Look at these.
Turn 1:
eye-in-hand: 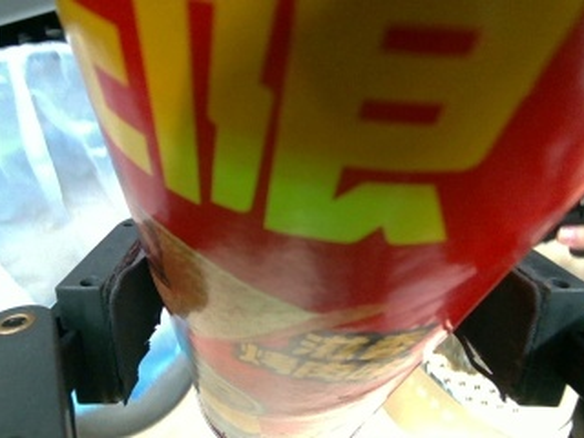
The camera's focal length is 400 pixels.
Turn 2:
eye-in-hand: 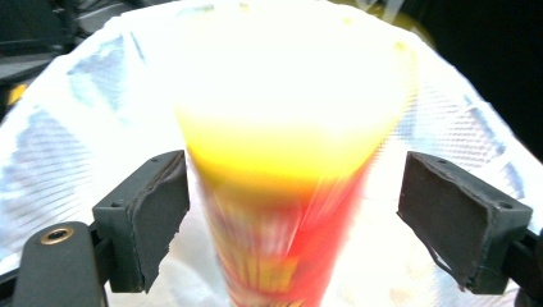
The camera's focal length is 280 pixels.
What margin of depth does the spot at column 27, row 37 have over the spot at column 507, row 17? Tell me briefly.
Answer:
Close to 682 mm.
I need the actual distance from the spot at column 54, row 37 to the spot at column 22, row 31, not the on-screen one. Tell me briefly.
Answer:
About 109 mm, straight-line.
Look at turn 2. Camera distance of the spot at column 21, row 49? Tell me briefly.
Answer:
1272 mm, roughly.
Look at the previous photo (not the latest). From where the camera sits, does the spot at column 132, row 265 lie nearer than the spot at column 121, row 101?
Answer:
no
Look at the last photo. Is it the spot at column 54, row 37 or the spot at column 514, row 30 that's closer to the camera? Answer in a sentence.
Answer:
I'd say the spot at column 514, row 30.
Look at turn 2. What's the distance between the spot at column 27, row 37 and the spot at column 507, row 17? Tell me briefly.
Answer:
Just about 1749 mm.
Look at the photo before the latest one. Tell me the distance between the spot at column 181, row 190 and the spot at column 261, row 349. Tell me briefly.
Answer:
Around 32 mm, point to point.
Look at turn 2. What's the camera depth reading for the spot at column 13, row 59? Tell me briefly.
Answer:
About 1286 mm.
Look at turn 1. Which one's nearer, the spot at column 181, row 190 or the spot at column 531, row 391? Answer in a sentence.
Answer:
The spot at column 181, row 190 is closer.
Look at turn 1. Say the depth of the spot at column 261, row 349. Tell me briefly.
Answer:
Roughly 63 mm.
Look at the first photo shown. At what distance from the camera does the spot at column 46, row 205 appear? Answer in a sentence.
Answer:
It's about 328 mm away.
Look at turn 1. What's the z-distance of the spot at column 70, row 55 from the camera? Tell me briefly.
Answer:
Looks like 277 mm.
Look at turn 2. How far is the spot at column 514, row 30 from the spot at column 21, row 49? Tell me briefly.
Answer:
Straight line: 1806 mm.
